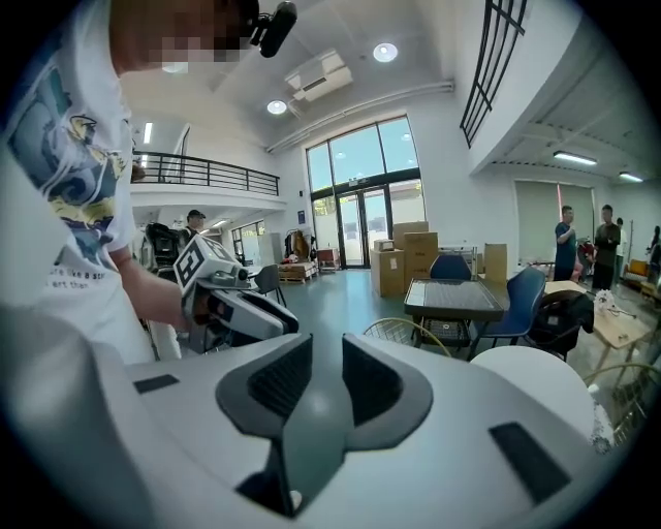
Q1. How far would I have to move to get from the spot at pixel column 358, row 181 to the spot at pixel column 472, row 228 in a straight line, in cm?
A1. 275.9

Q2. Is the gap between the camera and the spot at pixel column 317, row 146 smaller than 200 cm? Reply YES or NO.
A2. NO

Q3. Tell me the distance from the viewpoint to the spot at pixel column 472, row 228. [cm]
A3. 245.8

